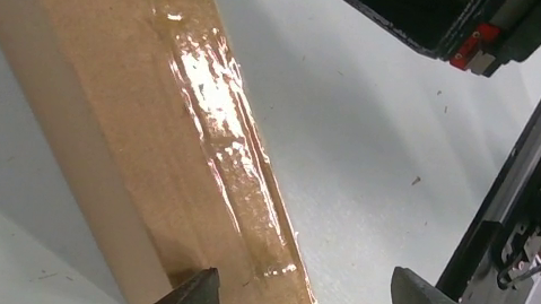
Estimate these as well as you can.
Are the gripper and the tape near (x=225, y=135) aligned to within 2 cm? (yes/no)
no
How much reach is still needed along the approach axis to get level with the tape near (x=225, y=135) in centimetres?
3.4 cm
